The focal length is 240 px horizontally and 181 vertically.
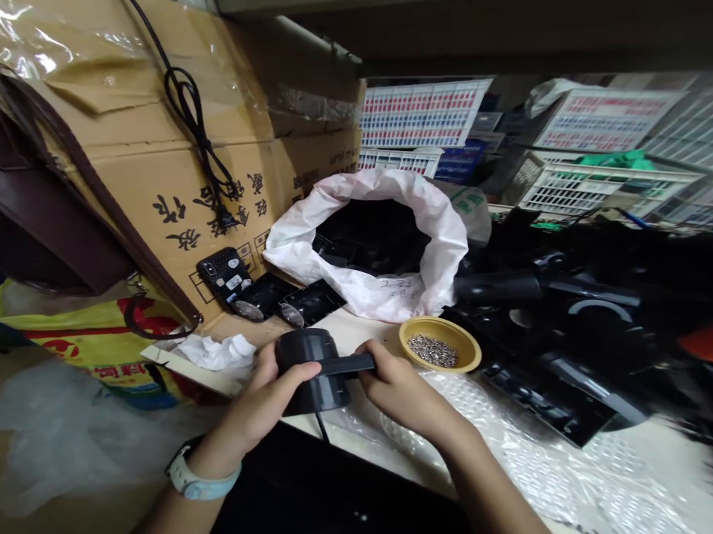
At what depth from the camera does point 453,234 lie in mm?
401

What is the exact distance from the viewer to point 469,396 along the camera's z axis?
0.353 m

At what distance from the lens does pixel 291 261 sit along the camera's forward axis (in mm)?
453

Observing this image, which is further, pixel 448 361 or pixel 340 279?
pixel 340 279

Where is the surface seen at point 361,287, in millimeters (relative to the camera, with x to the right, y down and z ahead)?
(8, 56, 495)

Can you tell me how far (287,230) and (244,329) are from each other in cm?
25.1

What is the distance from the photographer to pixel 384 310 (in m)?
0.454

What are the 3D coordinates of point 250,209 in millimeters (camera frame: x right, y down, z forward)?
(-178, -130, 377)

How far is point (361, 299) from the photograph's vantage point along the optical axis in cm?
47.4

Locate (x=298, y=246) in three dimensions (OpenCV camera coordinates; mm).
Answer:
(-116, -54, 460)

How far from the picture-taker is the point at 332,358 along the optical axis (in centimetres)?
27.6

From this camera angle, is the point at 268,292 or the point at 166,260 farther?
the point at 268,292

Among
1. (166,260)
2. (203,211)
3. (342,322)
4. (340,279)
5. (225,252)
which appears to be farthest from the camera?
(340,279)

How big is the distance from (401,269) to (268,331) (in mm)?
293

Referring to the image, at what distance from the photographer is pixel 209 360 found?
1.007 feet

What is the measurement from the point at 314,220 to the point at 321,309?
0.731 ft

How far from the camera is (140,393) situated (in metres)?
0.636

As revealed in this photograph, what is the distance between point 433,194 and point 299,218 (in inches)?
9.03

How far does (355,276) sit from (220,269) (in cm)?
26.1

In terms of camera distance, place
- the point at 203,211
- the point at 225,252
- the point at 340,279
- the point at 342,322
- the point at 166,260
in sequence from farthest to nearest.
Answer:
1. the point at 340,279
2. the point at 342,322
3. the point at 225,252
4. the point at 203,211
5. the point at 166,260

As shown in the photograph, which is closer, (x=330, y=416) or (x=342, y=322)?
(x=330, y=416)

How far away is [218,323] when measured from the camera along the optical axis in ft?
1.225

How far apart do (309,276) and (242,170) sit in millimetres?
259
